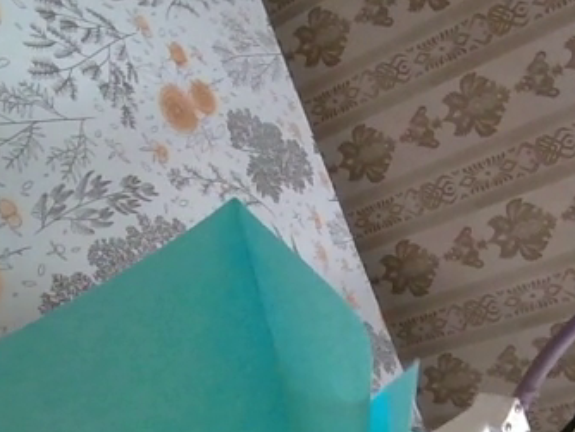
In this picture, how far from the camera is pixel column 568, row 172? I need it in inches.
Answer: Its depth is about 26.2 in.
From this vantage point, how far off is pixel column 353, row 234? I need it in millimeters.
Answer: Estimated at 797 mm.
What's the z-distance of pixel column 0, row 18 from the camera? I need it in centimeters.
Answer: 43.0 cm.
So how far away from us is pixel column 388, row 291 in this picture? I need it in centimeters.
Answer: Close to 78.2 cm.
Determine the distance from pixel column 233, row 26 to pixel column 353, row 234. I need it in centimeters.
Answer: About 27.3 cm, straight-line.
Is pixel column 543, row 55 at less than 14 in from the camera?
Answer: no
